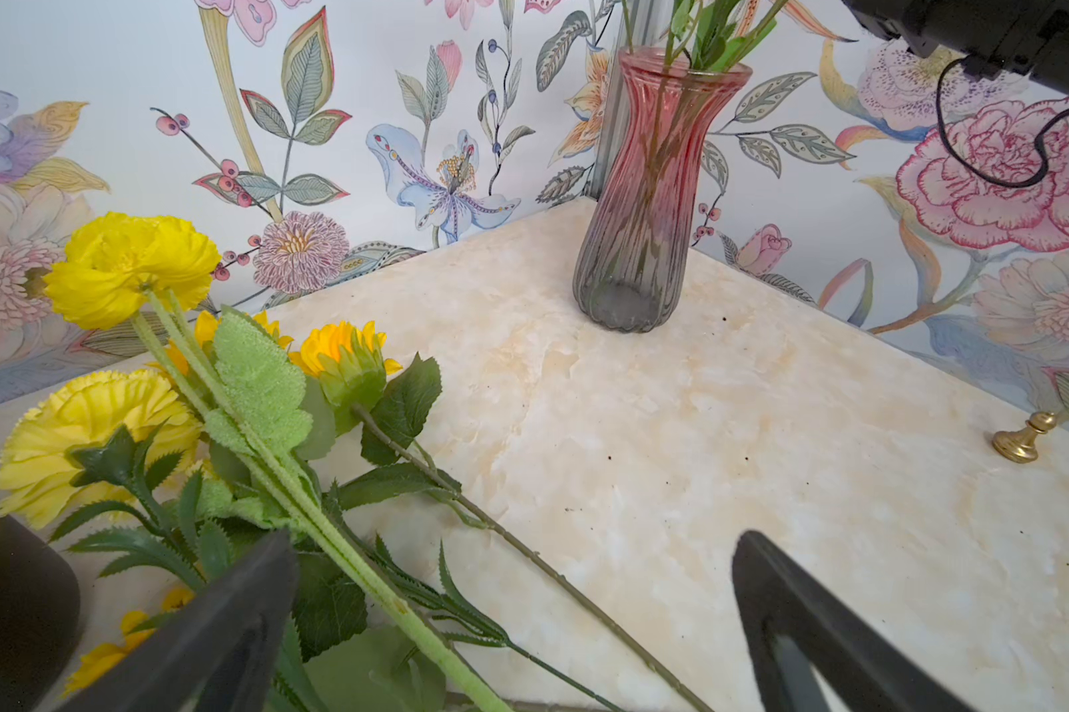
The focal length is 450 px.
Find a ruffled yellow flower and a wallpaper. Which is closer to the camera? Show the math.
Ruffled yellow flower: pixel (128, 253), depth ≈ 21.8 cm
Wallpaper: pixel (332, 87), depth ≈ 38.8 cm
Compare the depths: 21.8 < 38.8
Closer to the camera: ruffled yellow flower
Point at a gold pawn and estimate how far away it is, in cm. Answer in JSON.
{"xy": [1012, 442], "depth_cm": 34.6}
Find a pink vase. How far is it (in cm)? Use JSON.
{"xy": [630, 270], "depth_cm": 38.9}
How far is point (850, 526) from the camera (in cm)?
29.2
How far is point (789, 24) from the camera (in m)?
0.493
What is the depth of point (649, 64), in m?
0.316
